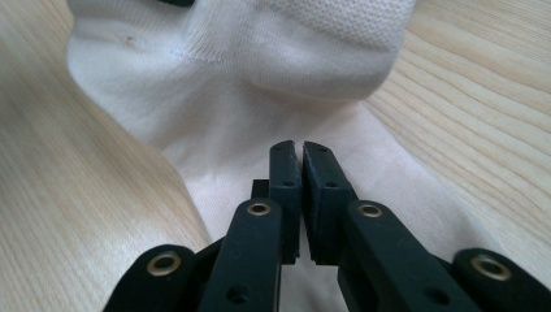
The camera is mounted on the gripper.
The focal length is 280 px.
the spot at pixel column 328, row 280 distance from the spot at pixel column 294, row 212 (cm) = 3
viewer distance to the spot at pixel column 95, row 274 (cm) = 10
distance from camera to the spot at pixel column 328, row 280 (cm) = 9
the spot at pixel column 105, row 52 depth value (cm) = 8
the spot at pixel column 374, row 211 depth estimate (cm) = 7
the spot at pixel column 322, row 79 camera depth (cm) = 9
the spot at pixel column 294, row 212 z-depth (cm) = 7
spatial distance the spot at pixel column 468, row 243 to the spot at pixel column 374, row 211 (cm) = 4
